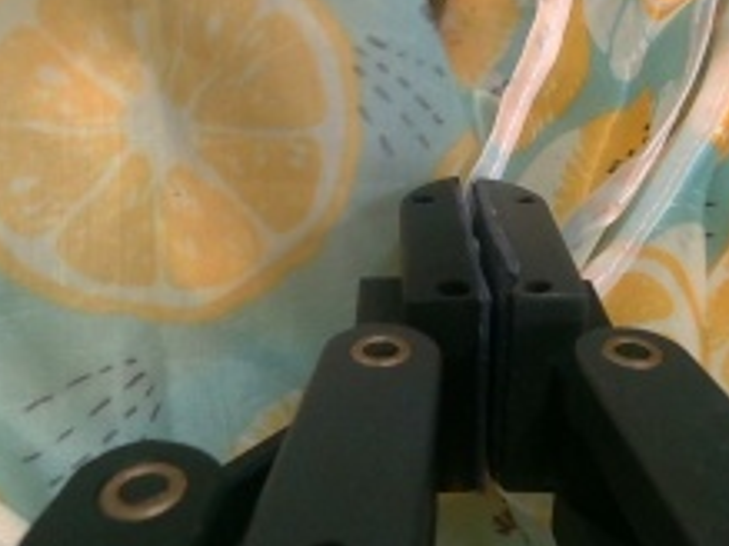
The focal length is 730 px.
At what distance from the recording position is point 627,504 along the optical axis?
0.060m

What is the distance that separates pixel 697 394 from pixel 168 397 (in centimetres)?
7.7

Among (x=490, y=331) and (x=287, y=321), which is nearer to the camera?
(x=490, y=331)

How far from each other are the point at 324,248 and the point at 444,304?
41 millimetres

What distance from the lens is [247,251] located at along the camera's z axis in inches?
4.65

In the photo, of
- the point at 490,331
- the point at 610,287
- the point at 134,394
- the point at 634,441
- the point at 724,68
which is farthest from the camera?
the point at 724,68

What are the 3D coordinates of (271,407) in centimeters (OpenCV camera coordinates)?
(-1.4, 2.1, 11.5)

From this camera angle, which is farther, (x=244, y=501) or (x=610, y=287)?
(x=610, y=287)

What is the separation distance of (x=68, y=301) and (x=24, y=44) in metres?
0.042

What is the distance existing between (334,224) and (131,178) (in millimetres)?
33

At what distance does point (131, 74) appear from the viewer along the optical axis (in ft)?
0.394

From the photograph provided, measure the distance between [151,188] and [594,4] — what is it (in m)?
0.099

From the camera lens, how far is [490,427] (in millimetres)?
86

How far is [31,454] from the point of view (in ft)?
0.345

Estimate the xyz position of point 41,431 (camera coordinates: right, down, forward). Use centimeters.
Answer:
(-4.6, 2.2, 10.7)

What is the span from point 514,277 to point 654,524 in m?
0.035

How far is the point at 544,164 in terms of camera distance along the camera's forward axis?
147mm

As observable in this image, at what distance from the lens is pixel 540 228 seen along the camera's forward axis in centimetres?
9.6

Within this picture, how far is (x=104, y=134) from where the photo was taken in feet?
0.384

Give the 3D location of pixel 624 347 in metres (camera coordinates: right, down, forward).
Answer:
(0.027, 0.008, 0.074)

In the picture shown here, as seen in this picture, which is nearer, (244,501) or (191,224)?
(244,501)

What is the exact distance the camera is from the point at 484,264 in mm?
94

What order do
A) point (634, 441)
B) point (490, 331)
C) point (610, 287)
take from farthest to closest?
point (610, 287)
point (490, 331)
point (634, 441)
